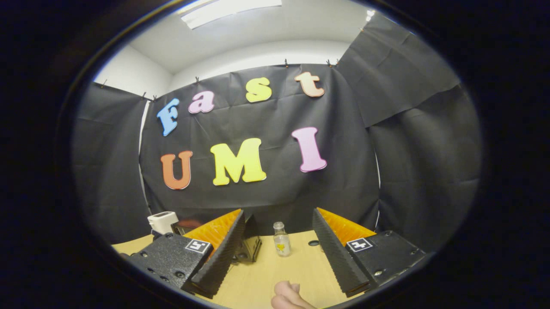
Prompt: How much extra distance from the camera does pixel <186, 97> have compared with the bottle located at <281, 240>?
Response: 0.474 metres

Prompt: Please report the distance between the lens and pixel <343, 88>.
Response: 0.881 metres

Prompt: Could you tell me how far apart pixel <334, 145> and the bottle located at <281, 240> really are?
Response: 0.697 metres

Prompt: From the camera, how far is pixel <378, 130>?
Response: 0.695 metres

Prompt: Camera-to-pixel <288, 202> range?
Response: 0.790 metres

Prompt: Looking at this photo, is pixel <203, 169> or pixel <233, 73> farther from where the picture was taken?
Response: pixel <233, 73>

Prompt: Measure pixel <203, 169> to pixel <233, 73>, straight line.
Response: 0.944 metres

